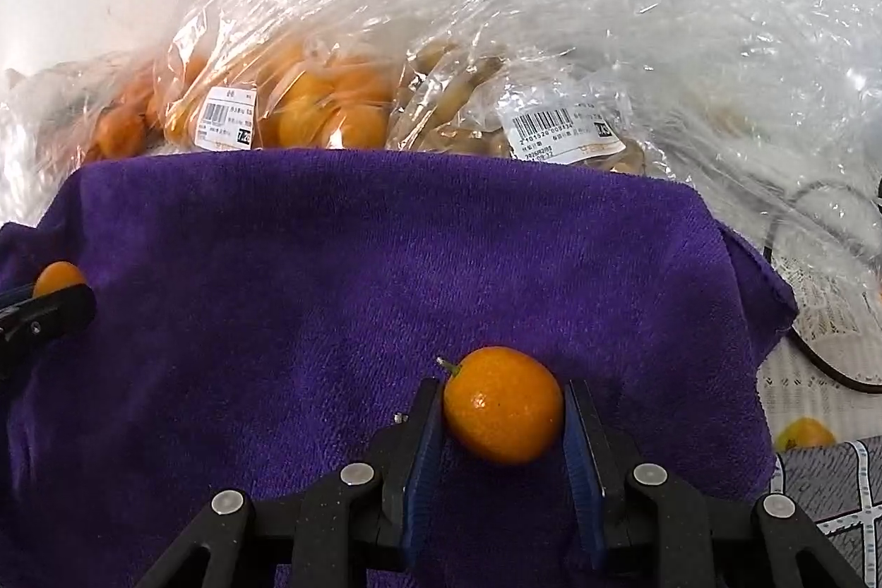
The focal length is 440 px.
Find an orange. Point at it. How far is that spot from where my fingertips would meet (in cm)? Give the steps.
Where the fingertips would meet: pixel (507, 402), depth ≈ 12.9 cm
Orange: pixel (504, 407), depth ≈ 10.1 cm
Forward = object depth − fingertip depth = 10.1 − 12.9 = -2.8 cm
Right of the fingertips ≈ -0.1 cm
Down from the fingertips ≈ -0.7 cm
Distance = √(forward² + right² + down²) = √((-2.8)² + (-0.1)² + (-0.7)²) = 2.9 cm
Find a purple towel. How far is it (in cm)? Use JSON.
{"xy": [281, 299], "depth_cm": 14.8}
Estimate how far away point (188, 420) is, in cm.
11.8
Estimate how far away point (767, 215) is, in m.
0.179
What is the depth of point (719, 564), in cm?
6.0
